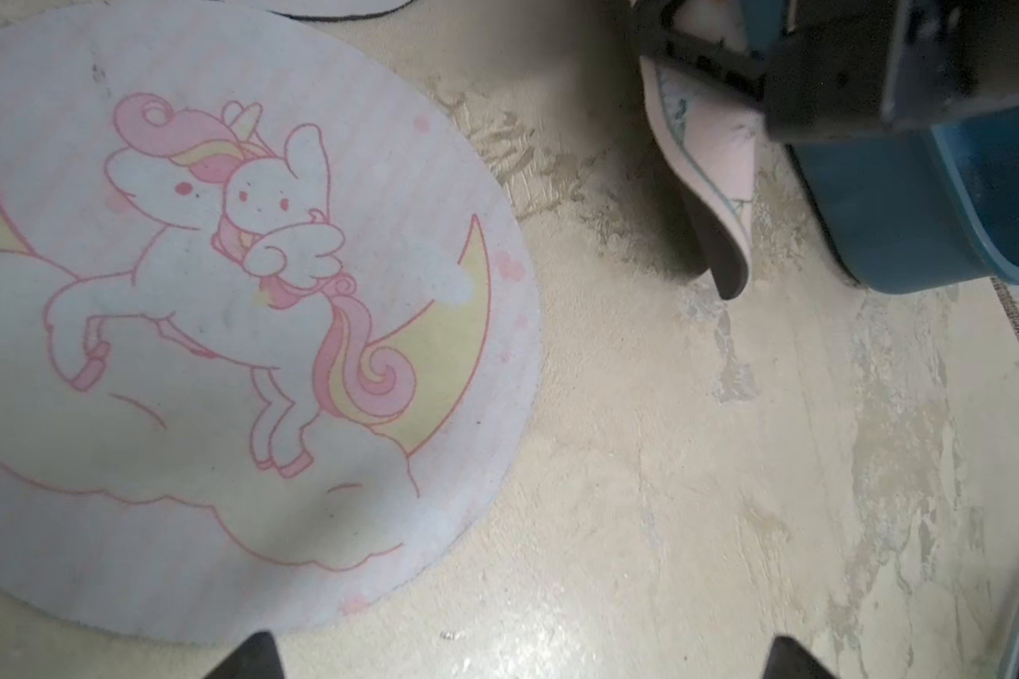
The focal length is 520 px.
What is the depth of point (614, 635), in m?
0.189
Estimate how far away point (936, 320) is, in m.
0.352
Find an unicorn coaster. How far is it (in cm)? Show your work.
Pixel: (179, 319)
Edges: (71, 622), (288, 19)
Apparent size = √((288 − 71)² + (622 − 19)²) = 641 px
True size ≈ 17.0 cm
Depth = focal length × true size ÷ apparent size = 520 × 17.0 ÷ 641 = 13.8 cm
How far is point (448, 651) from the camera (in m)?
0.160
